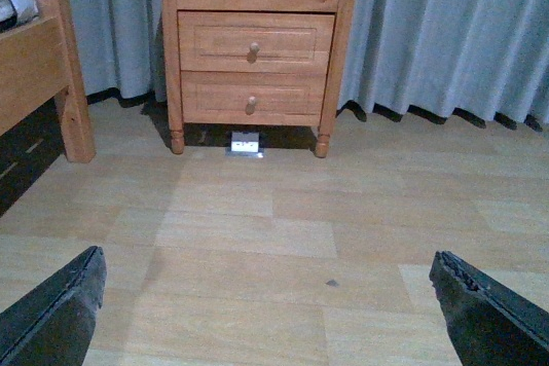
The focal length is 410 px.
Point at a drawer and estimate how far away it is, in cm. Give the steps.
Location: (220, 41)
Edge pixels: (179, 40), (330, 44)
Size in pixels = sqrt((330 - 179)^2 + (44 - 40)^2) = 151 px
True size ≈ 37.2 cm
Distance = focal length * true size / size in pixels = 410 * 37.2 / 151 = 101.0 cm
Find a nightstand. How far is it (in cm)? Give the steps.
Location: (256, 34)
Edge pixels: (165, 54), (344, 58)
Size in pixels = sqrt((344 - 165)^2 + (58 - 54)^2) = 179 px
True size ≈ 44.5 cm
Distance = focal length * true size / size in pixels = 410 * 44.5 / 179 = 101.9 cm
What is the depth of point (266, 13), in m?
0.976
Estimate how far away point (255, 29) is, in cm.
99.4
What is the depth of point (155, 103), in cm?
150.6
